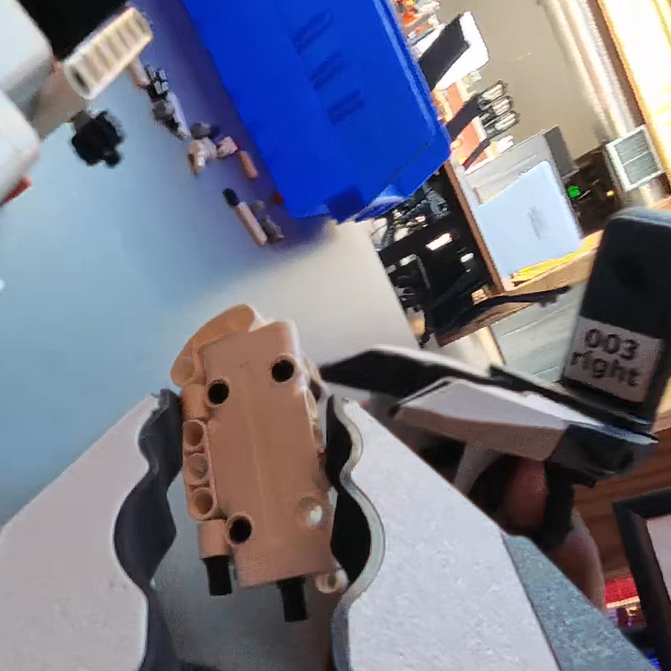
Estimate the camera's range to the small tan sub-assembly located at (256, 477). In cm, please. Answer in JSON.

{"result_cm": 12.9}

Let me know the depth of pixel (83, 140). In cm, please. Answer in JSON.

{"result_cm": 16.1}

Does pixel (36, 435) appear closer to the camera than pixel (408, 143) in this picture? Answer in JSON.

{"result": true}

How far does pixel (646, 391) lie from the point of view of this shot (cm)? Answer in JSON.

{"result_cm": 30.1}

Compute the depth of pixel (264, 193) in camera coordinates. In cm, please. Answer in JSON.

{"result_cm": 43.0}

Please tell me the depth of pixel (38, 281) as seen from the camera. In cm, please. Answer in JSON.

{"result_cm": 18.7}

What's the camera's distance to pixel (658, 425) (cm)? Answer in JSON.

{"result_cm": 76.2}

